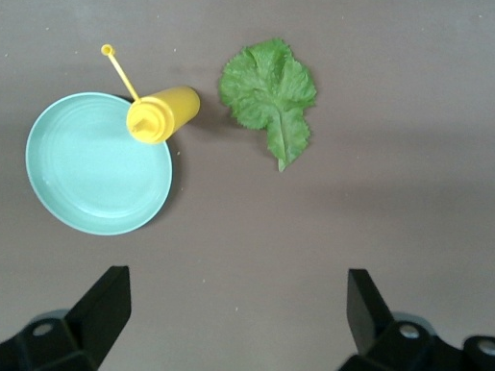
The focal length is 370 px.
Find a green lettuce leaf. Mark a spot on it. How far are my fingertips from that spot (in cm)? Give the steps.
Where the fingertips would meet: pixel (242, 277), depth: about 16.4 cm
Green lettuce leaf: pixel (267, 87), depth: about 48.2 cm
Forward = object depth - fingertip depth = 48.2 - 16.4 = 31.8 cm
Right of the fingertips: about 1.2 cm
Down from the fingertips: about -12.9 cm
Distance = sqrt(forward^2 + right^2 + down^2) = sqrt(31.8^2 + 1.2^2 + (-12.9)^2) = 34.3 cm
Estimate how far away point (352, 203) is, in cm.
52.5
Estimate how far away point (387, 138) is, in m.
0.50
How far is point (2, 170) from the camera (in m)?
0.53
